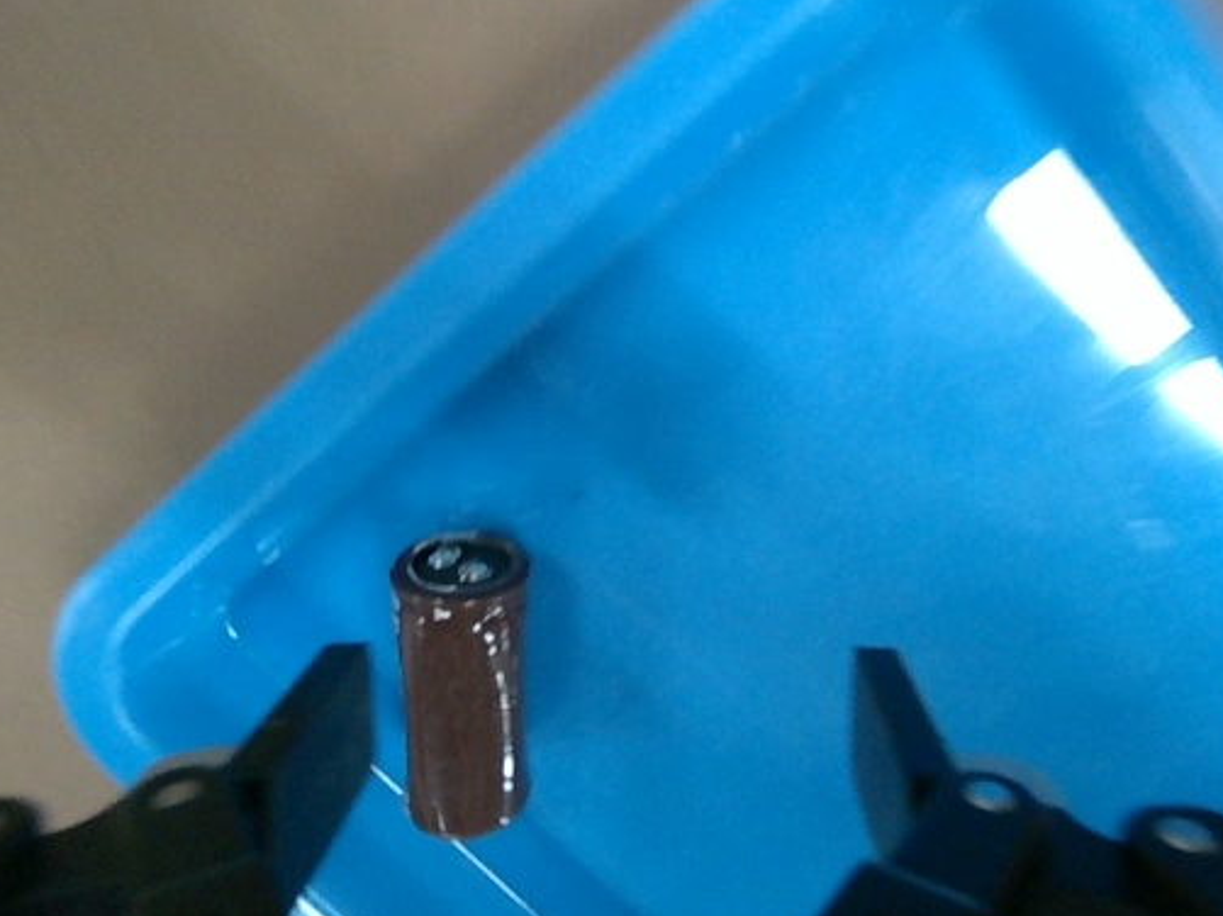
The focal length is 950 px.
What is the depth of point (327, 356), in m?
0.172
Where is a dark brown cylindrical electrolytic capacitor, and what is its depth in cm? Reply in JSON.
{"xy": [459, 585], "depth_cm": 19.3}
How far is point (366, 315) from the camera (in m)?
0.169
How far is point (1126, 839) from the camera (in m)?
0.101
